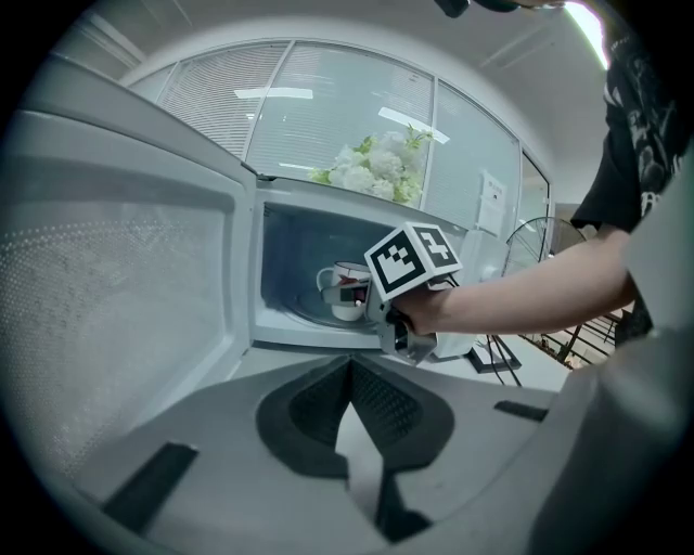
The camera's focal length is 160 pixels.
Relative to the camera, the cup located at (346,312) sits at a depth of 27 cm.
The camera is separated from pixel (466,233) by 24 cm.
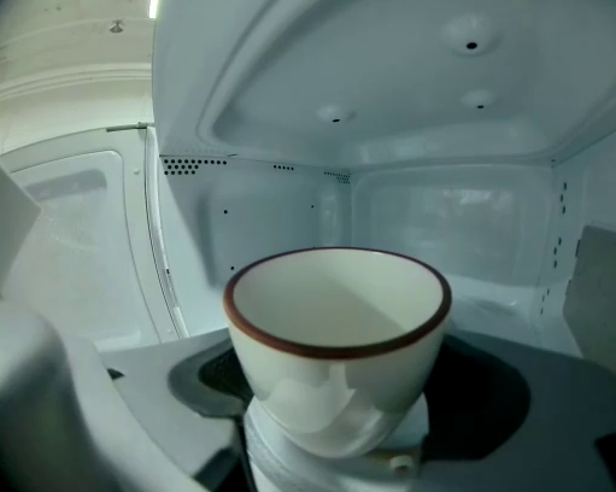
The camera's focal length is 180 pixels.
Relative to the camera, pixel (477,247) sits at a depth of 15 cm.
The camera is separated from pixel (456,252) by 18 cm.
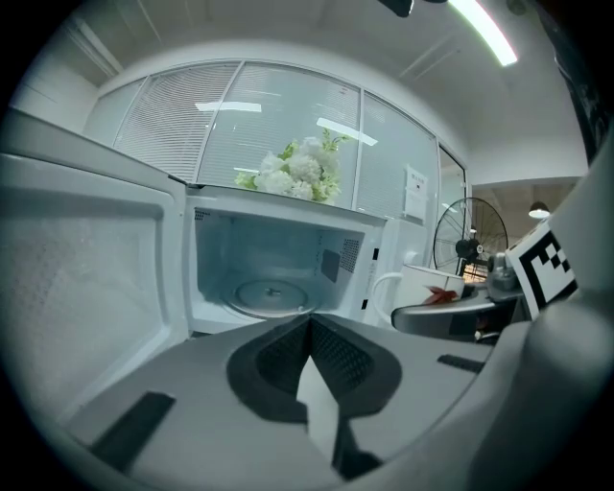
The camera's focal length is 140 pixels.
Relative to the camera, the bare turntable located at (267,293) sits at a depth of 33 cm.
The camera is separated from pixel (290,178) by 21 cm.
